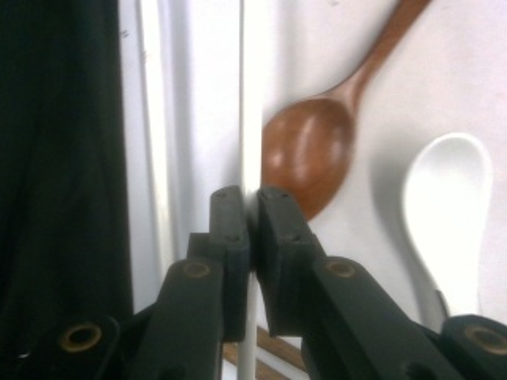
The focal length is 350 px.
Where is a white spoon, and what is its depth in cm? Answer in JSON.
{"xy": [449, 179], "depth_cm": 14.9}
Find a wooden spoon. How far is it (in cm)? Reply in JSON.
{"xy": [311, 130], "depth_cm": 14.0}
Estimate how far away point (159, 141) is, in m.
0.15
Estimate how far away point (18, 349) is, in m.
0.19
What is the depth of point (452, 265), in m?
0.15
